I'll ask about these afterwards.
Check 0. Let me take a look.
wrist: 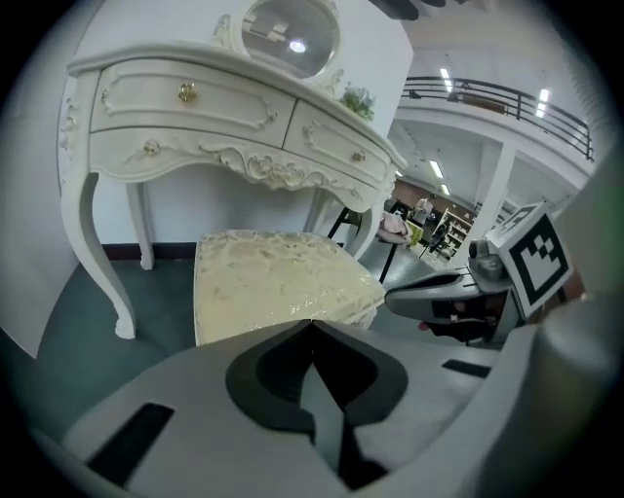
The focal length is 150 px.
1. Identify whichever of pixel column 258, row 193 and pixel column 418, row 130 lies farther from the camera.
pixel column 418, row 130
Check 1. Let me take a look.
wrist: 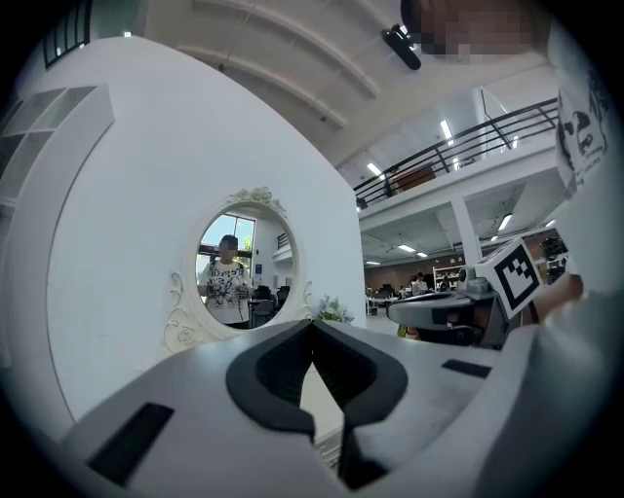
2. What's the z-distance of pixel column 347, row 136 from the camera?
3806 mm
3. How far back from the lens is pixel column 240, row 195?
603 mm
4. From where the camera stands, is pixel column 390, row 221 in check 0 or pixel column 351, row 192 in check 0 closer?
pixel column 351, row 192 in check 0
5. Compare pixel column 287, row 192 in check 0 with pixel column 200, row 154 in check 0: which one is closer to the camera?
pixel column 200, row 154 in check 0
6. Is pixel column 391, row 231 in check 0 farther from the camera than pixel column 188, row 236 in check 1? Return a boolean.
true
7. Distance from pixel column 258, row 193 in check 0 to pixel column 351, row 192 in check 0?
505 mm
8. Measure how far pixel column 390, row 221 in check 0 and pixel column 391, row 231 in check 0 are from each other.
53 mm
